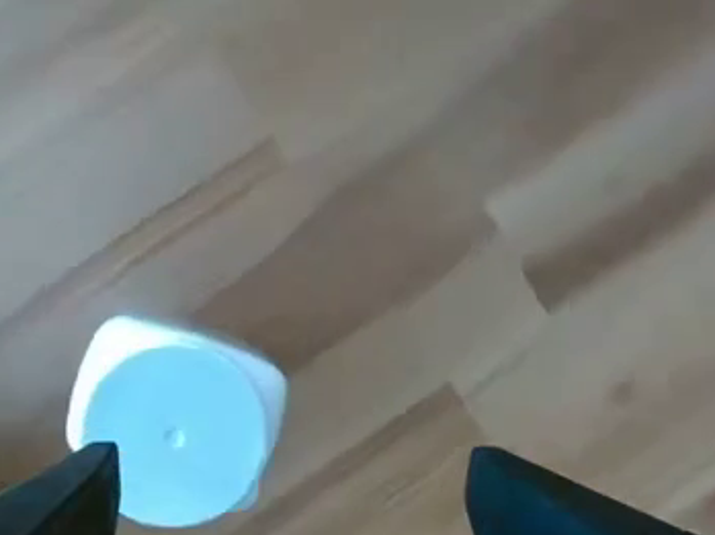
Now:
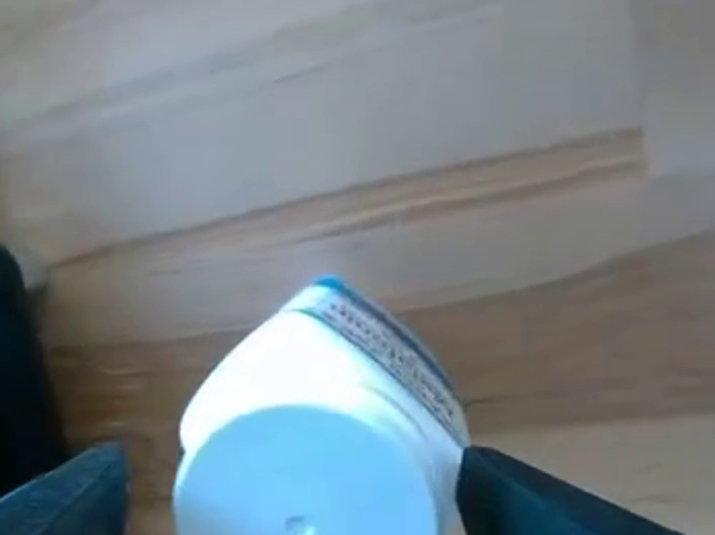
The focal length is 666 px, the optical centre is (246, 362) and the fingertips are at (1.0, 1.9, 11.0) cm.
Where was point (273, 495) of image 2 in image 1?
[152, 417]
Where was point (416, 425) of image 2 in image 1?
[235, 355]
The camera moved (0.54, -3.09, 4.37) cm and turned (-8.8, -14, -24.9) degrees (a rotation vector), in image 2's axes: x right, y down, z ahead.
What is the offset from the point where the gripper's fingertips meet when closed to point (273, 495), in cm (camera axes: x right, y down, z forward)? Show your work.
In image 1: (152, 417)
Lens distortion: small
Corrected for the turn = (152, 417) rotated by (8.8, 14, 24.9) degrees = (318, 308)
Shift in y = 308 - 495 = -187 px
Pixels from centre = 308 - 362 = -54 px
Depth = (focal length * move down - pixels from centre * move ahead) / shift = (666 * (-3.09) - (-54) * 4.37) / (-187) = (-2057.94 - (-235.98)) / (-187) = -1821.96 / (-187) = 9.7 cm
Right of the camera = (x - centre x) * depth / focal length = (273 - 246) * 9.7 / 666 = 0.4 cm
Down from the camera = (y - centre y) * depth / focal length = (495 - 362) * 9.7 / 666 = 1.9 cm
From the fingertips = (right, down, depth) - fingertips = (0.4, 1.9, 9.7) - (1.0, 1.9, 11.0) = (-0.6, 0.0, -1.3) cm
If I closed now, would that point be between the fingertips? yes
